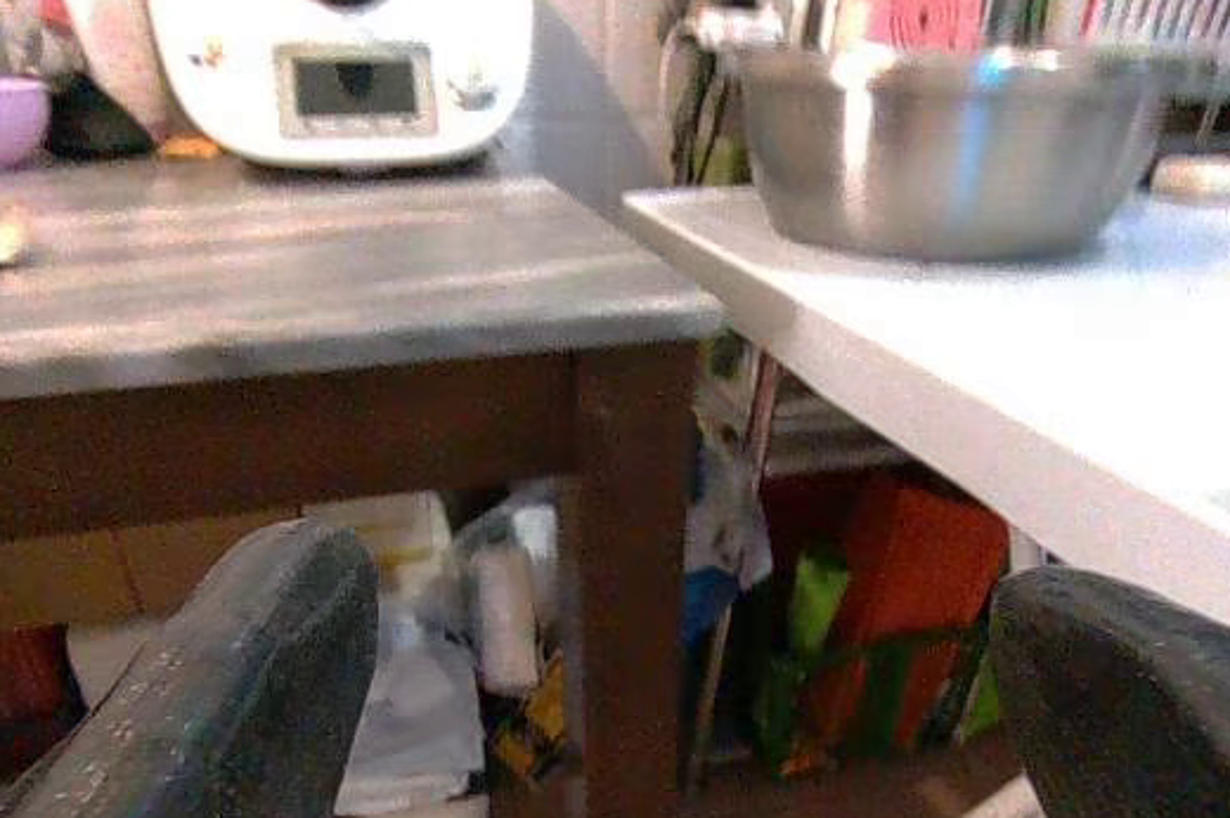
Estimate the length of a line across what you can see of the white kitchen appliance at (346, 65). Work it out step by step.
Actual size ≈ 27.4 cm
Endpoints: (164, 65), (528, 65)
Size in pixels = 528 - 164 = 364 px
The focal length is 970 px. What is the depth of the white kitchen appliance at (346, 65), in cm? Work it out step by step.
Distance from the camera = focal length · actual size / size in pixels = 970 · 27.4 / 364 = 73.0 cm
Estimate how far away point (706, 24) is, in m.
0.83
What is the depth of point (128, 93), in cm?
88.1
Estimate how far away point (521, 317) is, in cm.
43.8
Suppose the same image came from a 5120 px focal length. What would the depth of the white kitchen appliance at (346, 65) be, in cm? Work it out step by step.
Distance from the camera = focal length · actual size / size in pixels = 5120 · 27.4 / 364 = 385.4 cm
